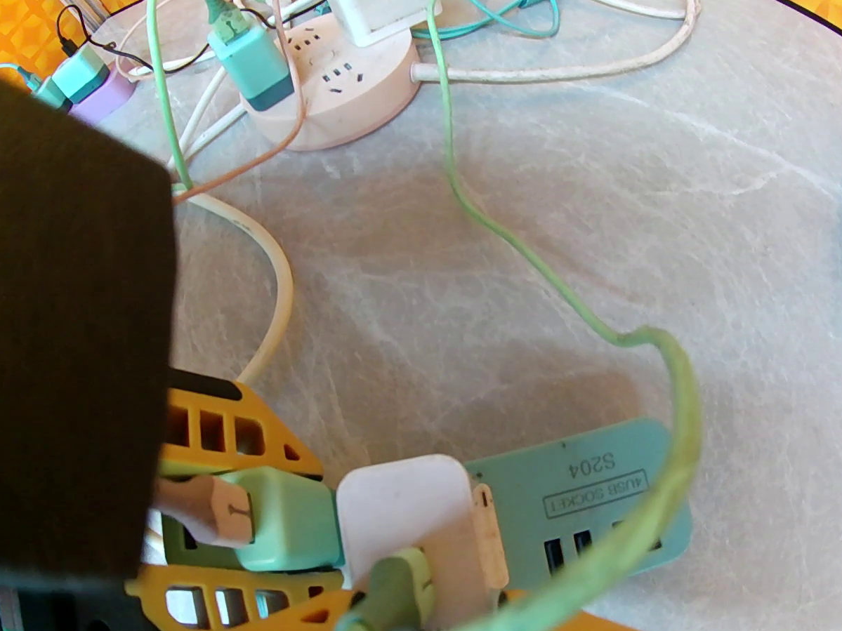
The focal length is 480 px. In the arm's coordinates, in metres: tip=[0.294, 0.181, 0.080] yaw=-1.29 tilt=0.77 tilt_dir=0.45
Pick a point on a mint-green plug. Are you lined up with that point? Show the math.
Mint-green plug: at (284, 518)
Going straight down, the gripper lands at: (430, 597)
Error right in the image ≈ -0.033 m
Error up in the image ≈ 0.017 m
Image right, in the arm's axes = (cos(yaw), sin(yaw)) = (cos(-1.29), sin(-1.29)) = (0.277, -0.961)
Image up, in the arm's axes = (-sin(yaw), cos(yaw)) = (0.961, 0.277)
Move = error right × image right + error up × image up = -0.033 × (0.277, -0.961) + 0.017 × (0.961, 0.277) = (0.007, 0.036) m
Target = tip + move = (0.294, 0.181) + (0.007, 0.036) = (0.301, 0.217) m
Length of the move = √(0.007² + 0.036²) = 0.037 m
Lined up (within 0.02 m)? 0.037 ≥ 0.02, so no
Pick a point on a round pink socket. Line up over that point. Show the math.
Round pink socket: at (338, 97)
Going straight down, the gripper lands at: (430, 597)
Error right in the image ≈ -0.048 m
Error up in the image ≈ 0.199 m
Image right, in the arm's axes = (cos(yaw), sin(yaw)) = (cos(-1.29), sin(-1.29)) = (0.277, -0.961)
Image up, in the arm's axes = (-sin(yaw), cos(yaw)) = (0.961, 0.277)
Move = error right × image right + error up × image up = -0.048 × (0.277, -0.961) + 0.199 × (0.961, 0.277) = (0.178, 0.101) m
Target = tip + move = (0.294, 0.181) + (0.178, 0.101) = (0.472, 0.282) m
Length of the move = √(0.178² + 0.101²) = 0.205 m
Already lined up (within 0.02 m)? 0.205 ≥ 0.02, so no
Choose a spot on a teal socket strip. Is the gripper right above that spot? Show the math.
Teal socket strip: at (597, 496)
Going straight down, the gripper lands at: (430, 597)
Error right in the image ≈ 0.045 m
Error up in the image ≈ 0.019 m
Image right, in the arm's axes = (cos(yaw), sin(yaw)) = (cos(-1.29), sin(-1.29)) = (0.277, -0.961)
Image up, in the arm's axes = (-sin(yaw), cos(yaw)) = (0.961, 0.277)
Move = error right × image right + error up × image up = 0.045 × (0.277, -0.961) + 0.019 × (0.961, 0.277) = (0.031, -0.038) m
Target = tip + move = (0.294, 0.181) + (0.031, -0.038) = (0.325, 0.143) m
Length of the move = √(0.031² + (-0.038)²) = 0.049 m
Lined up (within 0.02 m)? 0.049 ≥ 0.02, so no
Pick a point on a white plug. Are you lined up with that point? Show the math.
White plug: at (401, 504)
Going straight down, the gripper lands at: (430, 597)
Error right in the image ≈ -0.004 m
Error up in the image ≈ 0.021 m
Image right, in the arm's axes = (cos(yaw), sin(yaw)) = (cos(-1.29), sin(-1.29)) = (0.277, -0.961)
Image up, in the arm's axes = (-sin(yaw), cos(yaw)) = (0.961, 0.277)
Move = error right × image right + error up × image up = -0.004 × (0.277, -0.961) + 0.021 × (0.961, 0.277) = (0.019, 0.010) m
Target = tip + move = (0.294, 0.181) + (0.019, 0.010) = (0.313, 0.191) m
Length of the move = √(0.019² + 0.010²) = 0.021 m
Lined up (within 0.02 m)? 0.021 ≥ 0.02, so no
